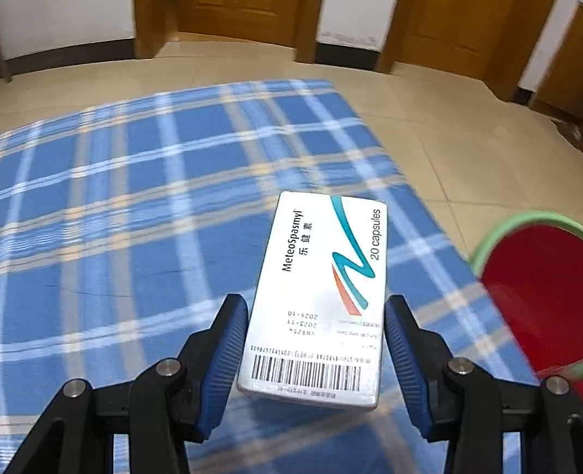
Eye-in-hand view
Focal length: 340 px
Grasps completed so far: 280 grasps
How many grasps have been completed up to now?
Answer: So far, 280 grasps have been completed.
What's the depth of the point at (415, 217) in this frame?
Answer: approx. 24.7 centimetres
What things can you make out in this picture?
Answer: A white box of capsules between two dark gripper fingers, a blue plaid tabletop, part of a rounded red object with a green rim, and a tan floor with wooden legs in the background.
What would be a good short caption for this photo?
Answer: Gripper reaching for a medicine box
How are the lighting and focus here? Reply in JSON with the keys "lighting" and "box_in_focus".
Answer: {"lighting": "bright and even", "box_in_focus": true}
